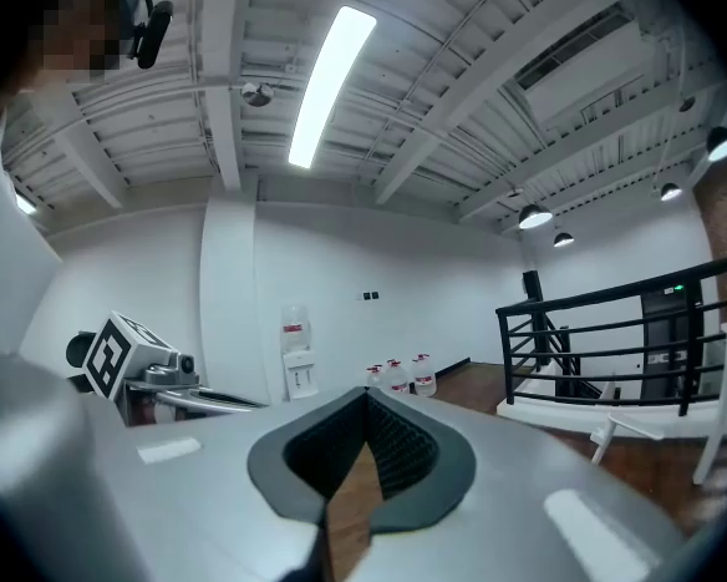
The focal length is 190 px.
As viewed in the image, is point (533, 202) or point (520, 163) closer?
point (520, 163)

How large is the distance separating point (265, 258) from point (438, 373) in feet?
9.461

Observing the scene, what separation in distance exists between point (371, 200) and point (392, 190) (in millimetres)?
408

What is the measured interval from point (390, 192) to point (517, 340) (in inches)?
169.62

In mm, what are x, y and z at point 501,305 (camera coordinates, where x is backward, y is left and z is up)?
(-3648, -3094, -327)

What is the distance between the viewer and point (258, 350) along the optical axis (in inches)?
64.83

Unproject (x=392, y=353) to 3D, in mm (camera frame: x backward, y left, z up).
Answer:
(-2414, -387, -831)

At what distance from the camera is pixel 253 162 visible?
5.907ft

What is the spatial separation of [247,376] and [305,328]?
0.750 m

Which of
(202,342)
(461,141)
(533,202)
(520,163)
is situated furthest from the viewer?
(533,202)

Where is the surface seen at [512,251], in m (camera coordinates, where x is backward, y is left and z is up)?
(-4.369, -4.147, 1.139)

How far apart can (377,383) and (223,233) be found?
231.7cm

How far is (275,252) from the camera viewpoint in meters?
2.037

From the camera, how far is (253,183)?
1.853 meters

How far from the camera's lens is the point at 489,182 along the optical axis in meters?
2.666

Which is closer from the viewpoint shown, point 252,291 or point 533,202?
point 252,291

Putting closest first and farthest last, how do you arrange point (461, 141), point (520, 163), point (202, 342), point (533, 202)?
point (202, 342) → point (461, 141) → point (520, 163) → point (533, 202)

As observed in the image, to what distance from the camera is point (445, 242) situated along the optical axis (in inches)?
125.24

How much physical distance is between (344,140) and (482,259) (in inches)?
136.56

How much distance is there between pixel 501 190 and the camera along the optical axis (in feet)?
8.228

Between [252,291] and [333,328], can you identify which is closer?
[252,291]

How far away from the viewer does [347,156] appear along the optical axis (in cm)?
202.9

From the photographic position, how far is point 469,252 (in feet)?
11.299
